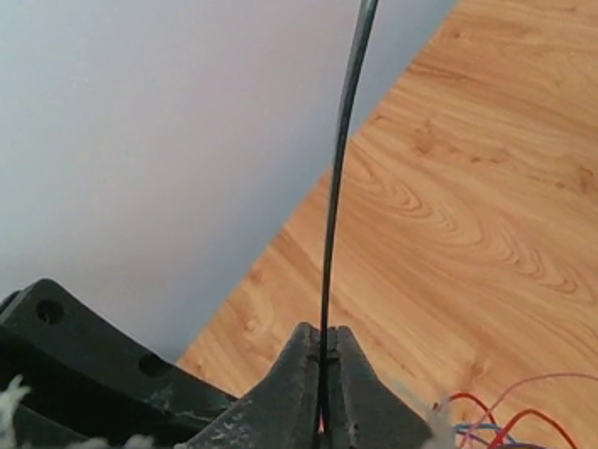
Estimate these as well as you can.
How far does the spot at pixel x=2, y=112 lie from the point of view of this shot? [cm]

63.2 cm

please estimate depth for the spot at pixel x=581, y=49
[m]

0.591 m

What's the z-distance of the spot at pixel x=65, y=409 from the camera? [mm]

181 mm

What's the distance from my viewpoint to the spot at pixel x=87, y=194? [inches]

27.4 in

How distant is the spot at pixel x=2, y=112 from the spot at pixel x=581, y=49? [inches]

21.2 in

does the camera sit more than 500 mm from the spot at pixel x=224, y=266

yes

